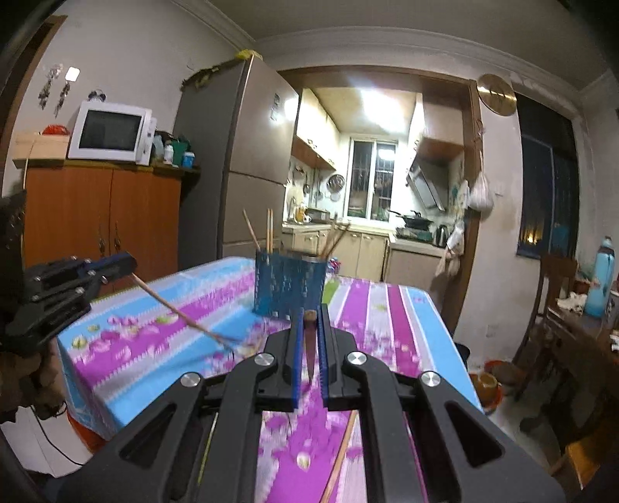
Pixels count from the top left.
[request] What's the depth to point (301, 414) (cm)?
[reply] The z-distance from the camera to point (301, 414) is 23.4 cm.
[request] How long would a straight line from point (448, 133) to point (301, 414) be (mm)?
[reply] Taking depth into account, point (448, 133) and point (301, 414) are 1998 mm apart.
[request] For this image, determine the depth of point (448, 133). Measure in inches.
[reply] The estimated depth of point (448, 133) from the camera is 57.1 in.
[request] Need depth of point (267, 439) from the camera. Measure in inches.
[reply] Seen from the camera, point (267, 439) lies at a depth of 7.5 in.
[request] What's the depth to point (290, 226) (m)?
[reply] The camera is separated from point (290, 226) by 2.159 m.
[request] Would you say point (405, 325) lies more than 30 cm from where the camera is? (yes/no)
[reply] yes
